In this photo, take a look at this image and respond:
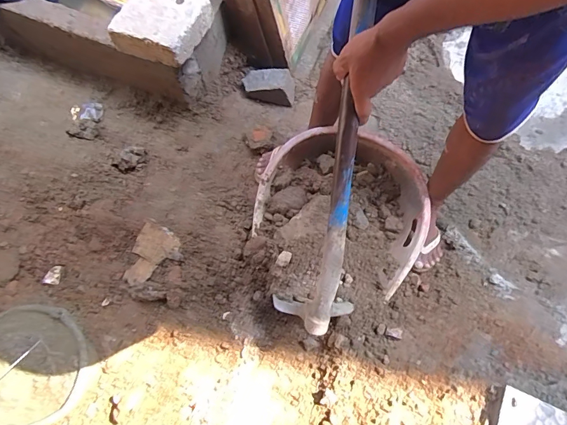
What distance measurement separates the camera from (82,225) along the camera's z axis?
41.23 inches

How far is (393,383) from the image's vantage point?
0.893 m

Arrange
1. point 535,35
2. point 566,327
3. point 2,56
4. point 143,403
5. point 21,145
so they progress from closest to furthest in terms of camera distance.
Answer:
point 535,35, point 143,403, point 566,327, point 21,145, point 2,56

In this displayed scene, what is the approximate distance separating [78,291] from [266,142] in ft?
2.171

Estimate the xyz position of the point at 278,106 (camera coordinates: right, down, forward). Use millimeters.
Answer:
(-18, -355, 1293)

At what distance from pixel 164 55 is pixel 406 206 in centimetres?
77.4

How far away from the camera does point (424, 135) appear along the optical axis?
123.1 cm

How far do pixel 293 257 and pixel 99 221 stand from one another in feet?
1.835

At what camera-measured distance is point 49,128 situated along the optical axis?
124.4cm

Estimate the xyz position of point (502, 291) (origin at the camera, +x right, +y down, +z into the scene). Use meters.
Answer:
(0.589, 0.211, 1.037)

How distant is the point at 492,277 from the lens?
1.059 meters

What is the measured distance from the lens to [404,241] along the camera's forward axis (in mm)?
1067

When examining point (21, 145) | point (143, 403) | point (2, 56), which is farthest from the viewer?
point (2, 56)

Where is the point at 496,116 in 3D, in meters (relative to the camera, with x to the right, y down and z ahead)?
(0.401, -0.180, 0.726)

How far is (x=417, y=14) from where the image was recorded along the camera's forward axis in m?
0.449

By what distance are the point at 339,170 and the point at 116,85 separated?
0.976 meters

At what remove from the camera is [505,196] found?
3.709ft

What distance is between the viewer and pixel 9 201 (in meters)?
1.065

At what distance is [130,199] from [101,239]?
0.137m

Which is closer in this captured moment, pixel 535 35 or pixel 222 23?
pixel 535 35

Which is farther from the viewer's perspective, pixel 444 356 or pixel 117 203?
pixel 117 203

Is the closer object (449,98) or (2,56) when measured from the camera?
(449,98)

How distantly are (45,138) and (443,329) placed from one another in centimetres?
129.6
